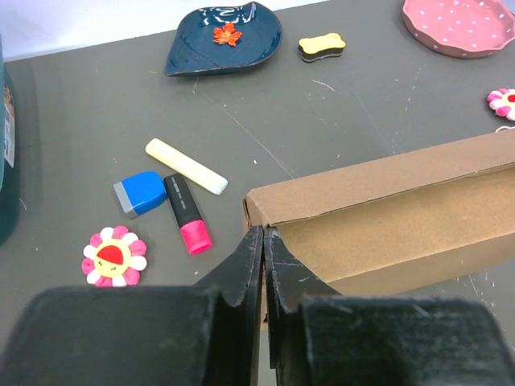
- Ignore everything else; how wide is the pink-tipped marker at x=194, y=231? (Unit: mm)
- 26 mm.
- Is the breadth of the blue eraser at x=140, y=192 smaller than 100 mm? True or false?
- True.
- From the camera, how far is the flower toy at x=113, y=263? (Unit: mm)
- 328 mm.
